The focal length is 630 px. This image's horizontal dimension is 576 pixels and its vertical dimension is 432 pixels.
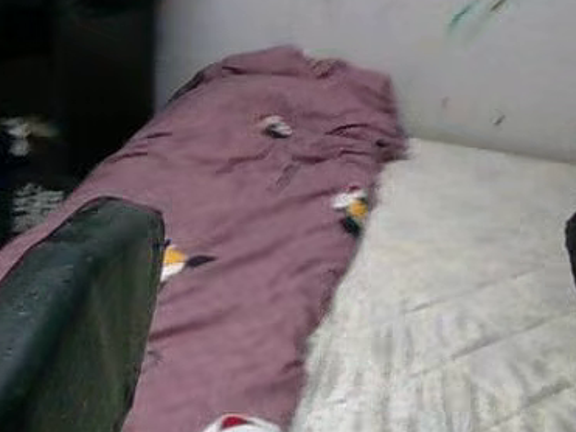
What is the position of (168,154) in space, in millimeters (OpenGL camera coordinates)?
(-192, 100, -1030)

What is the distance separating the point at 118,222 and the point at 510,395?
64.6cm

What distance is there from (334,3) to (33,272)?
126.3cm

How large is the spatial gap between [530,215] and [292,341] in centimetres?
54.2

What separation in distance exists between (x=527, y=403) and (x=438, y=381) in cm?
9.0

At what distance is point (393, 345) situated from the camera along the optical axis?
0.711 meters

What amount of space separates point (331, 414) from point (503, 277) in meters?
0.361

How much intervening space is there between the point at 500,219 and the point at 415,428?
49.4 centimetres

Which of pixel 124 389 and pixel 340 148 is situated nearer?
pixel 124 389

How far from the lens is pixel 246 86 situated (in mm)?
1208

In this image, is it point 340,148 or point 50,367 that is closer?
point 50,367

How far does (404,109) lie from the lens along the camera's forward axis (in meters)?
1.306

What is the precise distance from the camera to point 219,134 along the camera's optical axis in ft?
3.569

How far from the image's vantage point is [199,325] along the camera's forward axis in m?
0.686

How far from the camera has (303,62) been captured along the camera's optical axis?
126.6 cm

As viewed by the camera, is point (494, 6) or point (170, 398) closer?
point (170, 398)

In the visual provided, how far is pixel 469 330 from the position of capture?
0.742 meters

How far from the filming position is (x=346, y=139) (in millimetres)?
1123

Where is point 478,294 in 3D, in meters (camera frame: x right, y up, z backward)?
(0.247, -0.101, -0.809)

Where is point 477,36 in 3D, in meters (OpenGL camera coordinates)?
(0.374, 0.354, -1.212)

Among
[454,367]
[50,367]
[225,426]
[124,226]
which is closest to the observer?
[50,367]

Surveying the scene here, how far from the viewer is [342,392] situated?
2.101 ft

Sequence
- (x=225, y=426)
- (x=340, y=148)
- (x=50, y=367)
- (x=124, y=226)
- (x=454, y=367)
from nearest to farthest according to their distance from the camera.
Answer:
(x=50, y=367), (x=124, y=226), (x=225, y=426), (x=454, y=367), (x=340, y=148)
